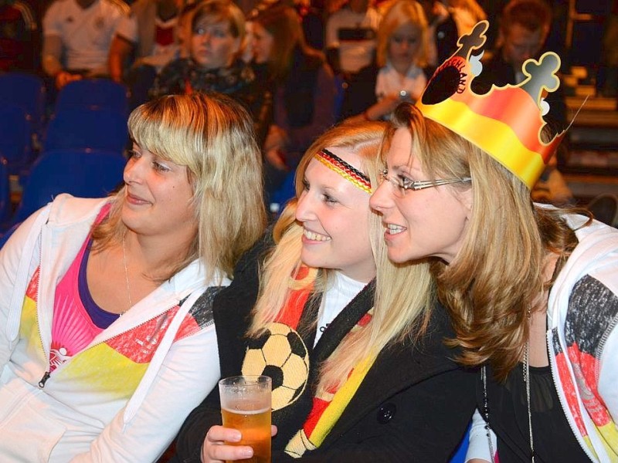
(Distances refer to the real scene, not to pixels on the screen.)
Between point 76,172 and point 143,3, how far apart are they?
10.2ft

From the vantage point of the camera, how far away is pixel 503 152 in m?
1.82

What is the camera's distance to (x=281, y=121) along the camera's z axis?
5.20 metres

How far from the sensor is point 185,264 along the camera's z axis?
2398 mm

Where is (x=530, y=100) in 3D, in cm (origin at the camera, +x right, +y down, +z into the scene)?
(52, -30, 185)

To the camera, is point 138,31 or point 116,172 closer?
point 116,172

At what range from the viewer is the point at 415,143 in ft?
6.17

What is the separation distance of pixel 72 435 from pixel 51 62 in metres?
4.88

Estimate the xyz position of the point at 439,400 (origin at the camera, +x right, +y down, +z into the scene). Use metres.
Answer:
(0.33, 0.42, 2.00)

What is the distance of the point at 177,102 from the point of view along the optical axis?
235 centimetres

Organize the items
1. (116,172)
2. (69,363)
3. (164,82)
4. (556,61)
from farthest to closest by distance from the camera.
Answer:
(164,82), (116,172), (69,363), (556,61)

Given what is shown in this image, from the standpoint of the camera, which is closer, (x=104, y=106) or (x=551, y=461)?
(x=551, y=461)

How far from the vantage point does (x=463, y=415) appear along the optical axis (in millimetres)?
2033

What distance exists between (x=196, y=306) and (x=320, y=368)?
1.36 feet

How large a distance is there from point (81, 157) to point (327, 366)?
6.53 feet

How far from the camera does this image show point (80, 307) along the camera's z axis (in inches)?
93.8

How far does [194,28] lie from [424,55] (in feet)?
5.00

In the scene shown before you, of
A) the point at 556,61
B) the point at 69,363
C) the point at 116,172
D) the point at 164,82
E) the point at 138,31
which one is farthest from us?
the point at 138,31

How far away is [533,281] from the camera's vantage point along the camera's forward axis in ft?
6.17

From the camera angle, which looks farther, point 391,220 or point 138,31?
point 138,31

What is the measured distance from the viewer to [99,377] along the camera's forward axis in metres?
2.30

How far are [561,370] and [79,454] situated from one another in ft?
4.40

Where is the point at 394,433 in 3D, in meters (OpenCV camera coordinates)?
(0.21, 0.50, 1.98)
